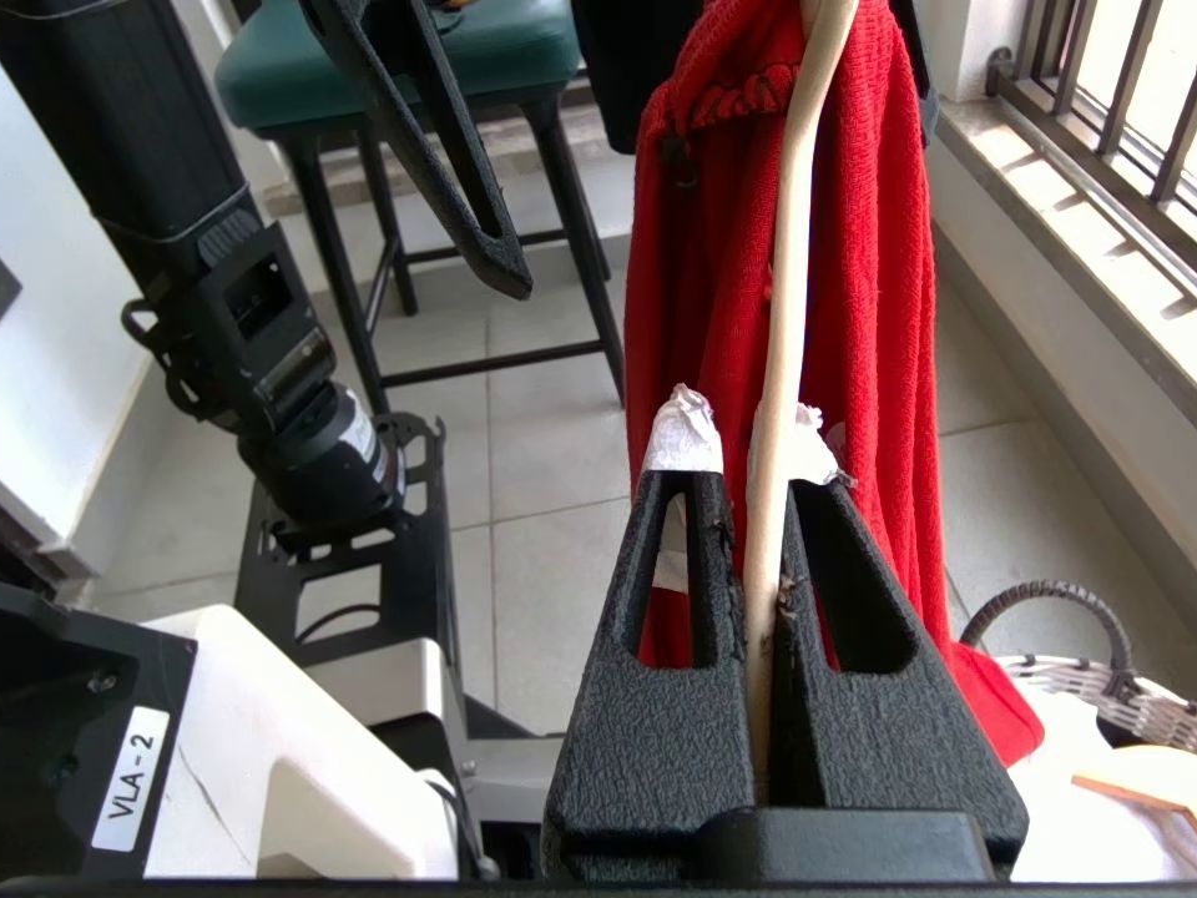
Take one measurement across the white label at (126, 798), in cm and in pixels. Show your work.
Actual size ≈ 3.9 cm
Endpoints: (110, 850), (154, 708)
Apparent size = √((154 - 110)² + (850 - 708)²) = 149 px
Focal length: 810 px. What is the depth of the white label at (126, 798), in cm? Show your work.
Distance from the camera = focal length × actual size / apparent size = 810 × 3.9 / 149 = 21.2 cm
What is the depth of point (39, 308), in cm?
122.5
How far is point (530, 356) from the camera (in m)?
1.31
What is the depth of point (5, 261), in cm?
117.1
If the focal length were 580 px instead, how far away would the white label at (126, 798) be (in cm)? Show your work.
Distance from the camera = focal length × actual size / apparent size = 580 × 3.9 / 149 = 15.2 cm
